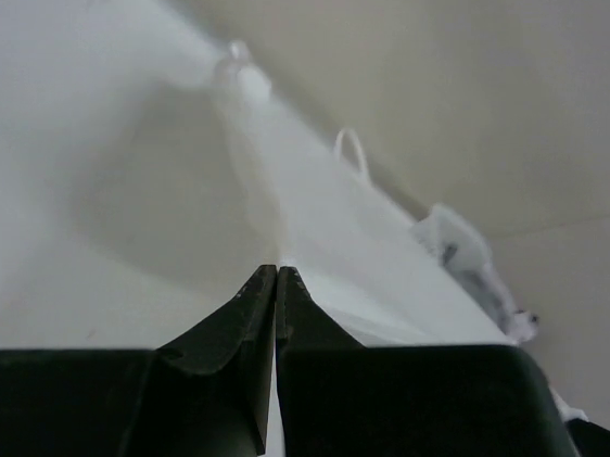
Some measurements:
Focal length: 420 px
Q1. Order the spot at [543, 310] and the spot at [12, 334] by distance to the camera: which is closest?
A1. spot at [12, 334]

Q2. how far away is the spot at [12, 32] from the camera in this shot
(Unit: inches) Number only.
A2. 12.3

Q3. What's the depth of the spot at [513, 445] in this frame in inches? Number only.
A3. 1.1

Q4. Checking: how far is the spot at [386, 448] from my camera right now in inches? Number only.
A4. 1.1

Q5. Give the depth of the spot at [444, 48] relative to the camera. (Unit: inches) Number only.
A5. 20.7

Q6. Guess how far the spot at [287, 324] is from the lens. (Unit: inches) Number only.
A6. 3.5

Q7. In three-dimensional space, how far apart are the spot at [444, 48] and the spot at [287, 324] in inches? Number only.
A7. 20.8

